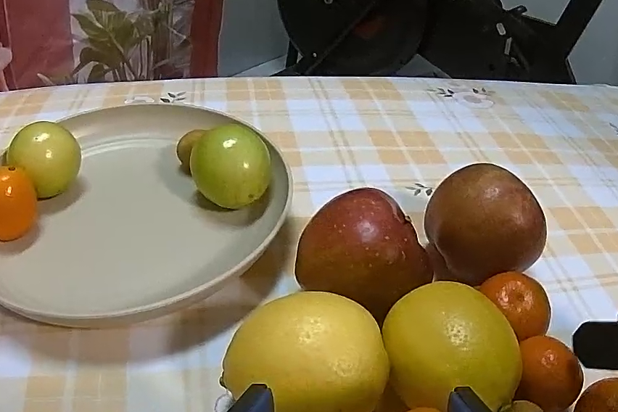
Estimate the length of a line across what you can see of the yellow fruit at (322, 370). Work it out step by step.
Physical size ≈ 5.8 cm
Endpoints: (249, 315), (373, 409)
Size in pixels = √((373 − 249)² + (409 − 315)²) = 156 px
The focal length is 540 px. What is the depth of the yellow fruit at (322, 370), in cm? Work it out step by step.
Distance = focal length × physical size ÷ size in pixels = 540 × 5.8 ÷ 156 = 20.1 cm
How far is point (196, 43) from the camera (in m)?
0.96
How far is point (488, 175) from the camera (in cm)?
27.7
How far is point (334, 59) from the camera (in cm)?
144.9
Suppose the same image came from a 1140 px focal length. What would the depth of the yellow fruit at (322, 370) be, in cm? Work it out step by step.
Distance = focal length × physical size ÷ size in pixels = 1140 × 5.8 ÷ 156 = 42.4 cm
